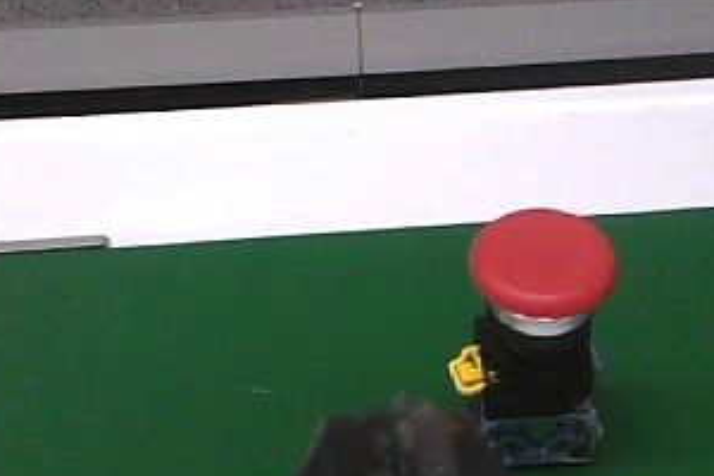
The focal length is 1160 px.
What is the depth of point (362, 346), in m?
0.382
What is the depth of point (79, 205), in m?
0.533
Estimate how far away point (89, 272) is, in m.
0.409
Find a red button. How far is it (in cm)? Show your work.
Pixel: (541, 262)
Edge pixels: (470, 264), (615, 264)
Size in pixels = 615 - 470 = 145 px
Physical size: about 3.8 cm
Distance from the camera = focal length * physical size / size in pixels = 1160 * 3.8 / 145 = 30.4 cm
